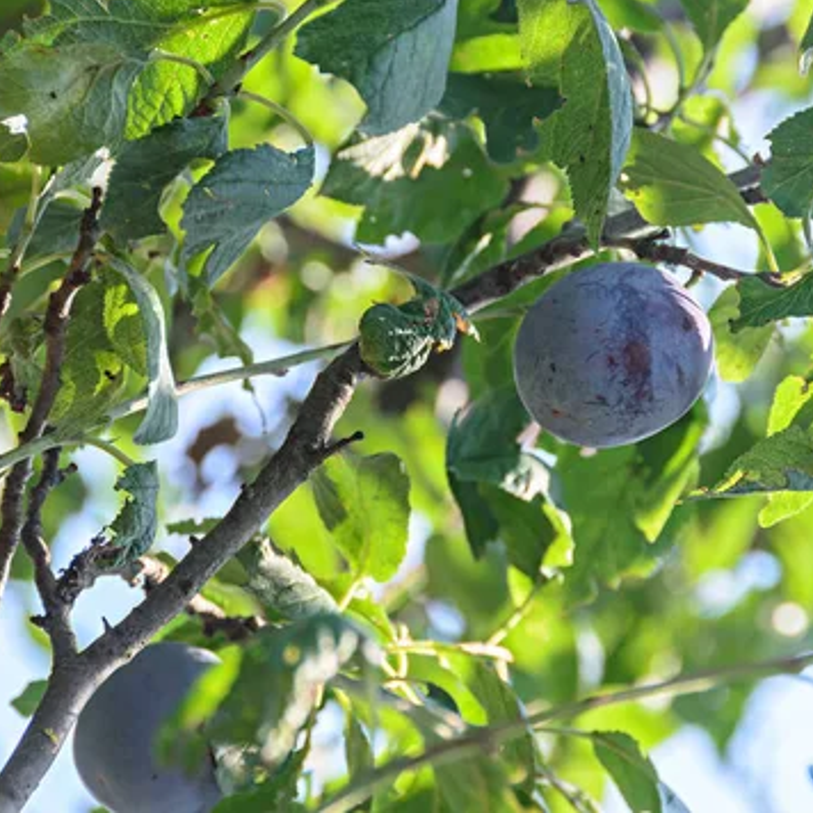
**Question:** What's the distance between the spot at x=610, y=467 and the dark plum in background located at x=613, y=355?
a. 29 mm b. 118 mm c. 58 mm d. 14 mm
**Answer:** b. 118 mm

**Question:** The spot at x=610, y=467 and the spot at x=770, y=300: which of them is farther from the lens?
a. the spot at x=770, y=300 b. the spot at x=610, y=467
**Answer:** b. the spot at x=610, y=467

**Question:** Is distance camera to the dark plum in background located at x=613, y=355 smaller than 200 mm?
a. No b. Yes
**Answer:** a. No

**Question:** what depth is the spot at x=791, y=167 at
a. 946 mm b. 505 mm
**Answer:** b. 505 mm

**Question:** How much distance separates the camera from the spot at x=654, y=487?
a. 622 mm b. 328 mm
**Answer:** a. 622 mm

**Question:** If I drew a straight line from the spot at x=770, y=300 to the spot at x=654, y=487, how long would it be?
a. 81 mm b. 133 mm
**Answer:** b. 133 mm

